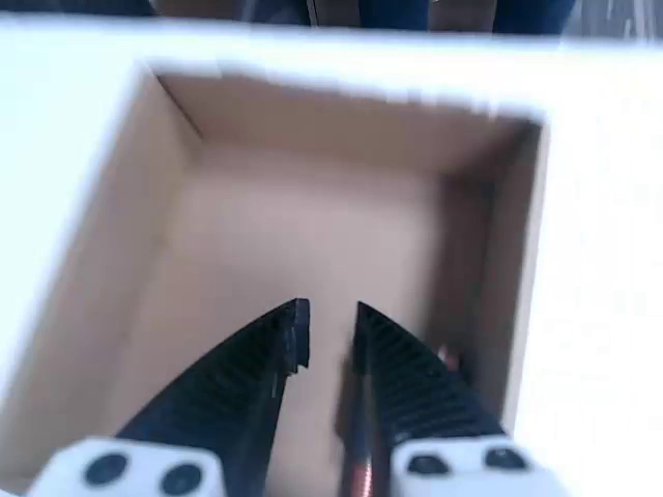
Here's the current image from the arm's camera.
Query: Can you tell how far the cardboard box seen at x=312, y=229 is from the camera? Answer in a sentence.
Result: Looking through the camera, the cardboard box seen at x=312, y=229 is about 20.1 centimetres away.
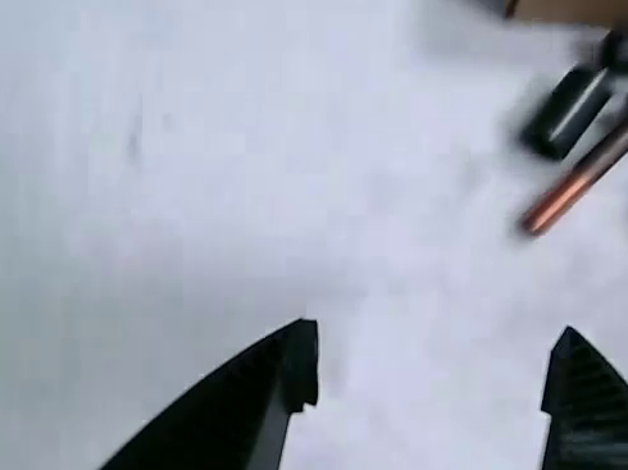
Query: Can you tell how far the long copper-coloured metal bolt seen at x=591, y=167 is from the camera? Answer in a sentence.
Result: Looking through the camera, the long copper-coloured metal bolt seen at x=591, y=167 is about 20.4 centimetres away.
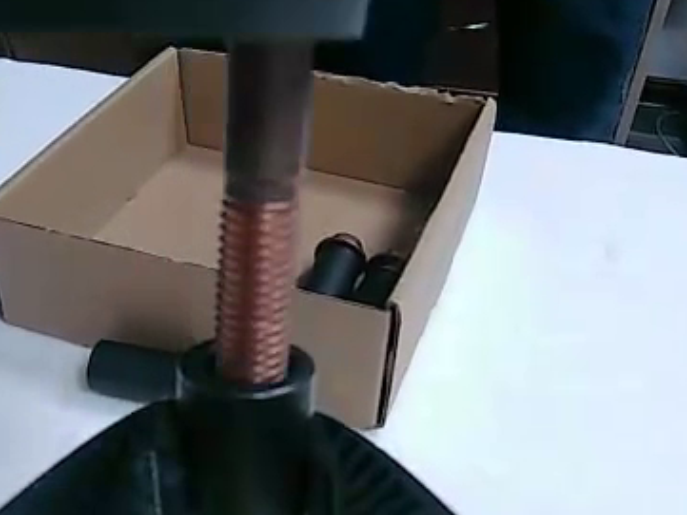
Query: Can you tell how far the black cylindrical sleeve seen at x=244, y=506 is from the camera? Answer in a sentence.
Result: Looking through the camera, the black cylindrical sleeve seen at x=244, y=506 is about 12.5 centimetres away.
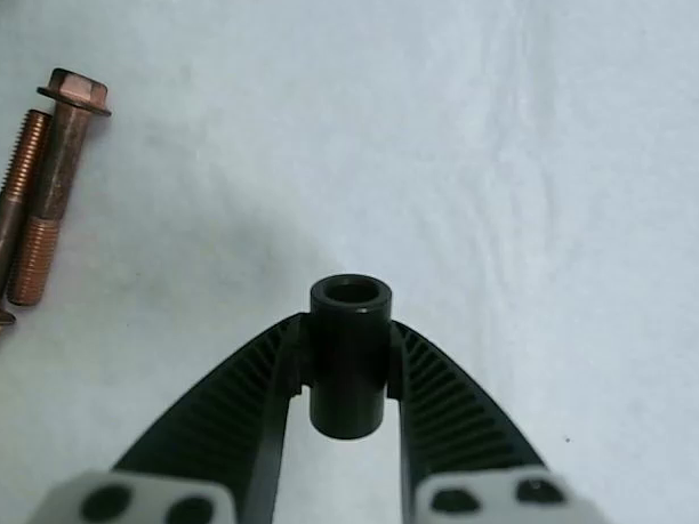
Query: Can you tell how far the surface at x=415, y=129 is from the camera? Answer in a sentence.
Result: Looking through the camera, the surface at x=415, y=129 is about 16.8 centimetres away.
